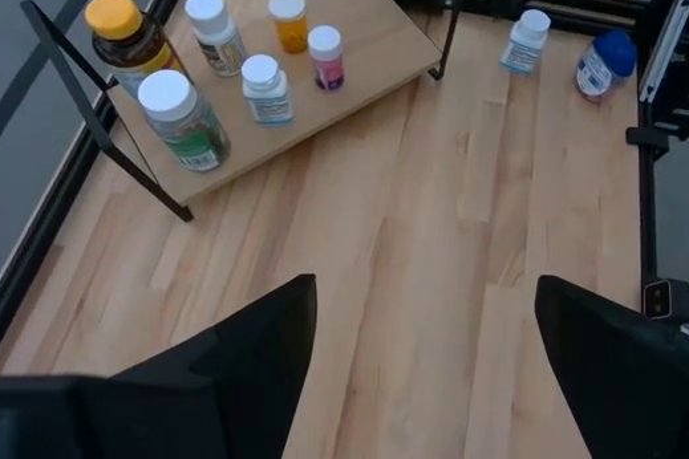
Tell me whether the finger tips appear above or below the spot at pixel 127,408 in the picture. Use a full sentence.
In the picture, the finger tips are above the spot at pixel 127,408.
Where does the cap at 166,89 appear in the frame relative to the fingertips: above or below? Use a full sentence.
The cap at 166,89 appears above the fingertips in the frame.
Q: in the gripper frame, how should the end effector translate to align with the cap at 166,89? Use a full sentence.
To face the cap at 166,89 head-on, the hand should translate 23.3 centimetres to the left and 3.7 centimetres up.
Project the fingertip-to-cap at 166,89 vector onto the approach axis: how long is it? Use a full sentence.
Along the tool axis, the cap at 166,89 sits beyond the tool tip by 33.7 centimetres.
